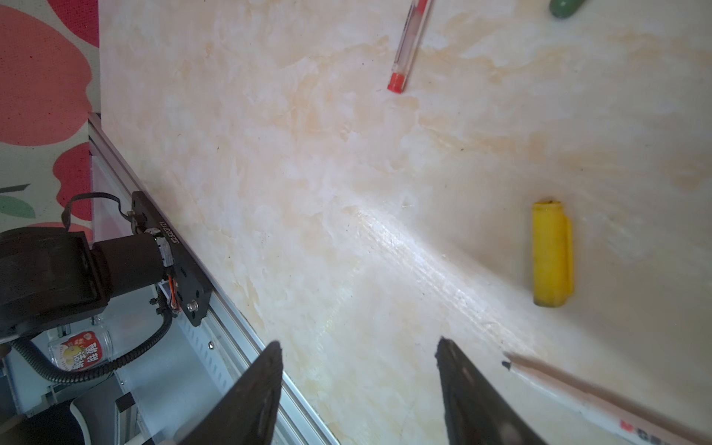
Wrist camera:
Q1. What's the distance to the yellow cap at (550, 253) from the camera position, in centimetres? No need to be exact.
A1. 10 centimetres

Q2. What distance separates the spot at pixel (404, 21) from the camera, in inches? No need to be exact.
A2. 5 inches

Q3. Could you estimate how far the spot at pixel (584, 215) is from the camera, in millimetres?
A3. 105 millimetres

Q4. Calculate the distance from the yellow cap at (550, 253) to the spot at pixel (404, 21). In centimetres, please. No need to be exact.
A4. 13 centimetres

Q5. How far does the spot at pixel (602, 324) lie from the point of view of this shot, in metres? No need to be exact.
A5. 0.11 metres

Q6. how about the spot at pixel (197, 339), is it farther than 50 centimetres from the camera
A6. nope

